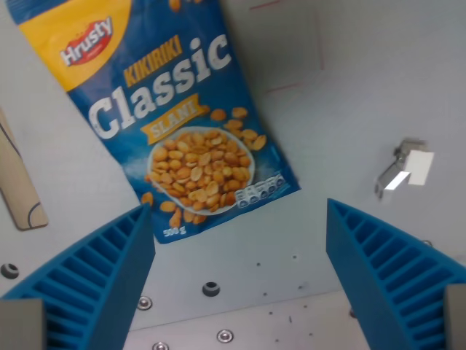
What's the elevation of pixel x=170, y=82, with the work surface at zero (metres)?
0.038
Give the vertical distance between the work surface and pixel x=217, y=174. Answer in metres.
0.026
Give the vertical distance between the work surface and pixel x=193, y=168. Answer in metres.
0.030
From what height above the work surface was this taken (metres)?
0.370
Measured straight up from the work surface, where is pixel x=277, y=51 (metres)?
0.000
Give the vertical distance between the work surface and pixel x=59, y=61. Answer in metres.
0.033
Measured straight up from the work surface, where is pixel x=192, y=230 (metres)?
0.022
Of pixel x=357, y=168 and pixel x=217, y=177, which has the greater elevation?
pixel x=217, y=177
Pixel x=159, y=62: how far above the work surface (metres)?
0.037
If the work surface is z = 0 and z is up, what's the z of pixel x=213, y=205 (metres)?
0.024
